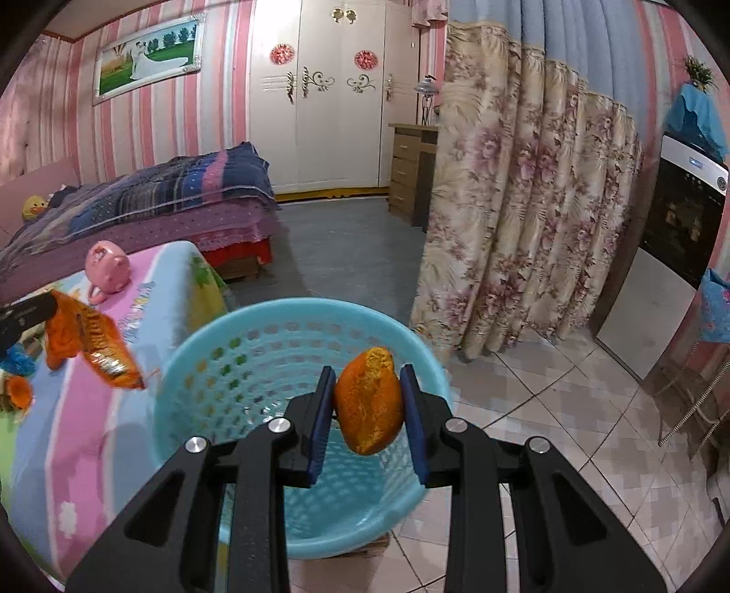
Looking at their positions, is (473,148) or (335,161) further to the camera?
(335,161)

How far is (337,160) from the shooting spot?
2324 millimetres

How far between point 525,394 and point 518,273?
0.402 meters

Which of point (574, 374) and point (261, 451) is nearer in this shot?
point (261, 451)

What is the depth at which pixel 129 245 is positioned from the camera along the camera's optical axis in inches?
33.40

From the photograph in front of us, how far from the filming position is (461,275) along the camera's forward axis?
625 millimetres

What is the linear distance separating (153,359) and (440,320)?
641mm

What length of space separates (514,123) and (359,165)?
85.95 inches

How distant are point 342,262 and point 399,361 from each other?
4.056 feet

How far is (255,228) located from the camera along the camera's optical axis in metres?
1.020

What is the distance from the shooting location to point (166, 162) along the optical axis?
1994 mm

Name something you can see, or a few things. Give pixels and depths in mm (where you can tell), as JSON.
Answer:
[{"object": "bed", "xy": [160, 201], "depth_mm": 848}, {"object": "wrapper", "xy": [94, 342]}, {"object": "light blue mesh basket", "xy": [192, 365]}, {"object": "floral curtain", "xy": [525, 228], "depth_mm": 620}]

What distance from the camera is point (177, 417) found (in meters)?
0.192

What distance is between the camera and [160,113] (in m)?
1.781

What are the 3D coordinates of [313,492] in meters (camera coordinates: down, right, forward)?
(0.264, -0.071, 0.315)

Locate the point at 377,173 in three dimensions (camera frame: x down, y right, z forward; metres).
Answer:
(-1.219, 0.114, 2.518)

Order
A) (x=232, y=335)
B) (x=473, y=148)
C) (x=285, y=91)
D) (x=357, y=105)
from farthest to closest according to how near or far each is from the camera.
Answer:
(x=357, y=105)
(x=285, y=91)
(x=473, y=148)
(x=232, y=335)

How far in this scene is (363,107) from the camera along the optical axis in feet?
6.916
